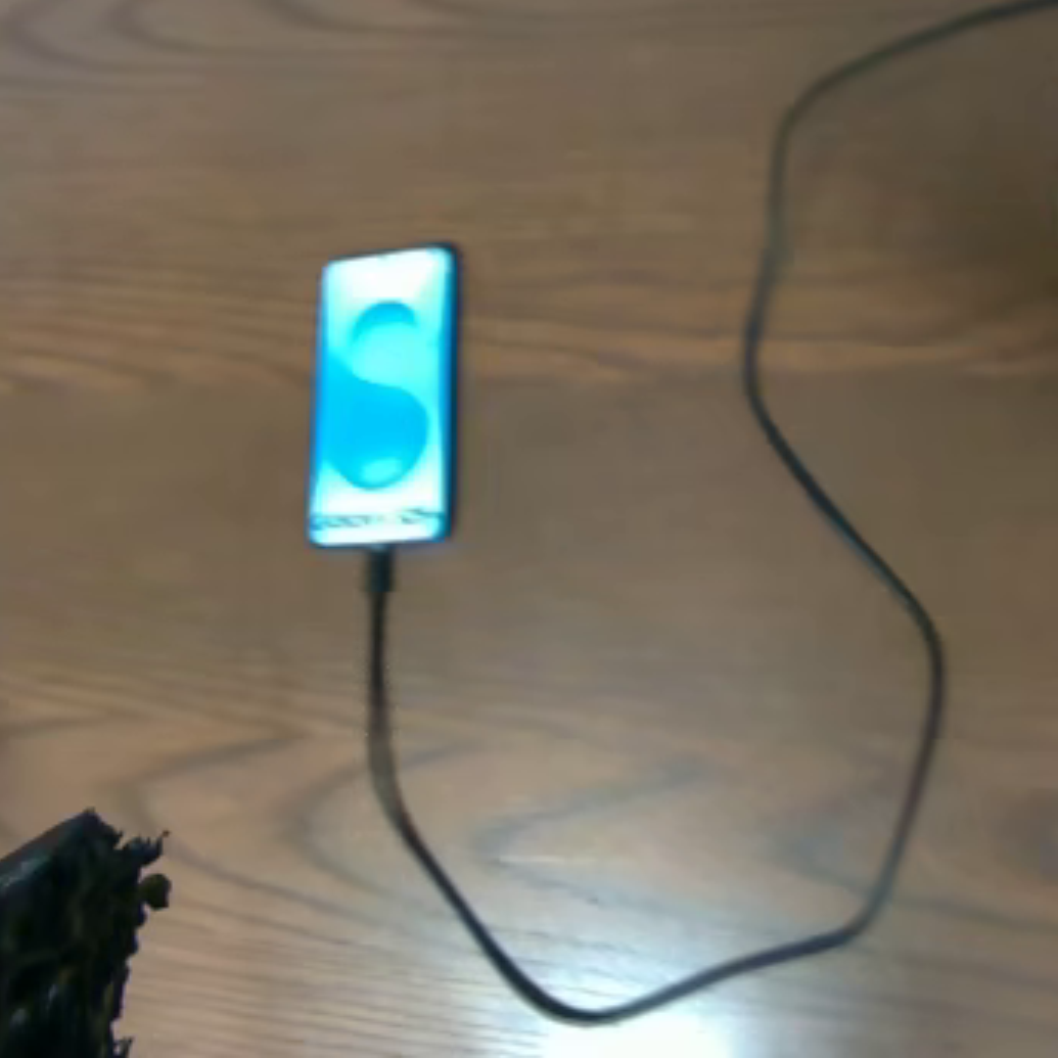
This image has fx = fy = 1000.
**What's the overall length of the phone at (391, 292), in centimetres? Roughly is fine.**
approx. 15 cm

